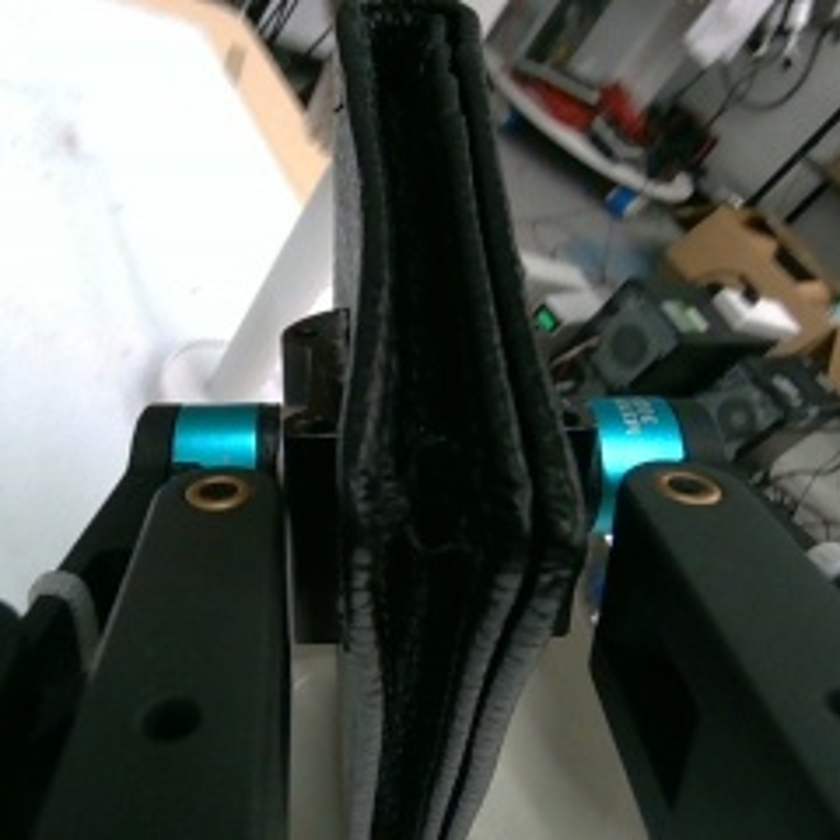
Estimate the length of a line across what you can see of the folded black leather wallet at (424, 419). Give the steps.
Physical size ≈ 2.0 cm
Endpoints: (340, 420), (557, 418)
Apparent size = sqrt((557 - 340)^2 + (420 - 418)^2) = 217 px
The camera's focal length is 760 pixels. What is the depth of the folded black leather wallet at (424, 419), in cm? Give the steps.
Depth = focal length * physical size / apparent size = 760 * 2.0 / 217 = 7.0 cm
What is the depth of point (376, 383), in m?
0.074
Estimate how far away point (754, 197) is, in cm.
291.0
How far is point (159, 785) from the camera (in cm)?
4.5
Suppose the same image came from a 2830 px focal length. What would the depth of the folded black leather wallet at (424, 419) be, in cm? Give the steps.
Depth = focal length * physical size / apparent size = 2830 * 2.0 / 217 = 26.1 cm
